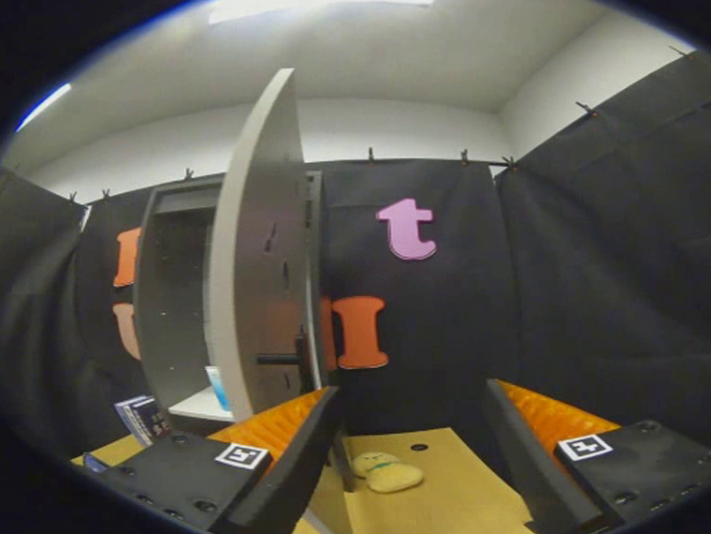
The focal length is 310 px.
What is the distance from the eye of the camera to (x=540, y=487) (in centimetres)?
5.6

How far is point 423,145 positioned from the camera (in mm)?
2078

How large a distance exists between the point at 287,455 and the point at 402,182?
1188mm

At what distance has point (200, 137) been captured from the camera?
2008 mm

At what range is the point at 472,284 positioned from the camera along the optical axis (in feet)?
3.41

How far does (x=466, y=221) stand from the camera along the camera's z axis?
1103 millimetres

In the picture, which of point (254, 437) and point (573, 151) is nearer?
point (254, 437)

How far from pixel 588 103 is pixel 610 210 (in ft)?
3.95

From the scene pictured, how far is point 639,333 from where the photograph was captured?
0.54 m

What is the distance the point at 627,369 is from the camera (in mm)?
552

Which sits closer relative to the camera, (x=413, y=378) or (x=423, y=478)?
(x=423, y=478)

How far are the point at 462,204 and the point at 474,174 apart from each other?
7.25 inches

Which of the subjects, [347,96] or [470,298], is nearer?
[470,298]

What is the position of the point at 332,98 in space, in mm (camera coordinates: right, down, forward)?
(-252, -1573, 2164)

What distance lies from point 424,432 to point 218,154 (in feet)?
7.54

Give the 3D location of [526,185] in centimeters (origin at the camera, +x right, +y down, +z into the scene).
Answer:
(67.5, -39.3, 106.7)

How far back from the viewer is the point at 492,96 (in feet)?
6.52
